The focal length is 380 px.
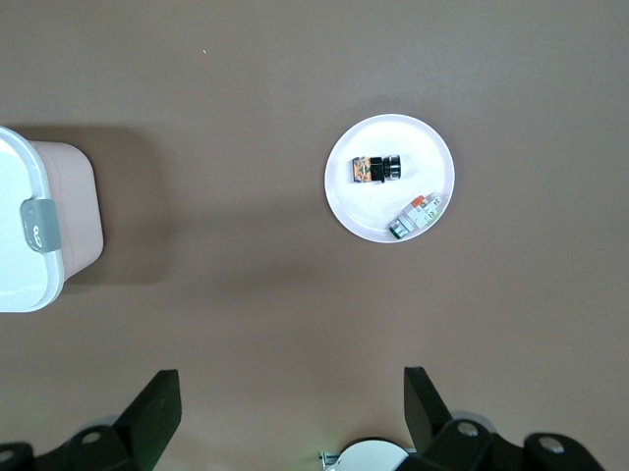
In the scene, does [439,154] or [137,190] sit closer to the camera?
[439,154]

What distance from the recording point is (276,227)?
594mm

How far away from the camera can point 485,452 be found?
0.311 ft

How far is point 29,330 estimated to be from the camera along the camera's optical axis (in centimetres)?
67.5

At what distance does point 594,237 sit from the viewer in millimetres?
560

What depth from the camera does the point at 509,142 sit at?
537 mm

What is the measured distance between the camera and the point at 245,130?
561mm

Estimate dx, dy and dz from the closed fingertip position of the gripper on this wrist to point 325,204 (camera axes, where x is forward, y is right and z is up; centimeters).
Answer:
(41.6, 2.4, 10.9)

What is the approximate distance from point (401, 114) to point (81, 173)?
1.544 feet

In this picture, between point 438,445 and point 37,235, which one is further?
point 37,235

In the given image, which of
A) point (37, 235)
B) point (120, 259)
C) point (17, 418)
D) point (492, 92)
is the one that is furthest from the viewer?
point (17, 418)

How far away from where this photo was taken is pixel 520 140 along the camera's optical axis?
535 millimetres

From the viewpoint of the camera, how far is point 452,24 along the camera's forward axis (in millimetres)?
506

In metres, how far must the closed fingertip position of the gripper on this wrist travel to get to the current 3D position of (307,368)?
0.515

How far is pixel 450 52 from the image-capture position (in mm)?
515

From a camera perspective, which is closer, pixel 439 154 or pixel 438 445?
pixel 438 445

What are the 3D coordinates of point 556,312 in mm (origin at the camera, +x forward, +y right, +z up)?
(593, 377, -119)

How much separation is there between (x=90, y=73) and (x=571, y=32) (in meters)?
0.674

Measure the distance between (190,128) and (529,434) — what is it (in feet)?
2.478

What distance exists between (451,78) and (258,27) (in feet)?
0.908

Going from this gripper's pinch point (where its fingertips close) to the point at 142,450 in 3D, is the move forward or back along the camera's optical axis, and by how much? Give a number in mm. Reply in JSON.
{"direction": "back", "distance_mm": 46}

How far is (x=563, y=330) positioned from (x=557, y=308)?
0.040 meters

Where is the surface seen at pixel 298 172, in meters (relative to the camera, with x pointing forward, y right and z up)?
(0.571, -0.028, 0.097)

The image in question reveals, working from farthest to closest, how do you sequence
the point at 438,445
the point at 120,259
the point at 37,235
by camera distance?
the point at 120,259 > the point at 37,235 > the point at 438,445

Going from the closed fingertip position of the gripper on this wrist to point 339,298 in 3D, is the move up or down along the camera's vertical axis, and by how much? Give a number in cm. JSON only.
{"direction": "down", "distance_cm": 4.0}

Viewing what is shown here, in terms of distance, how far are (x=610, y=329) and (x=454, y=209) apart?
319mm

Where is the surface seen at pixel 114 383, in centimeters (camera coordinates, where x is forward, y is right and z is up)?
(69.0, -37.0, -26.8)
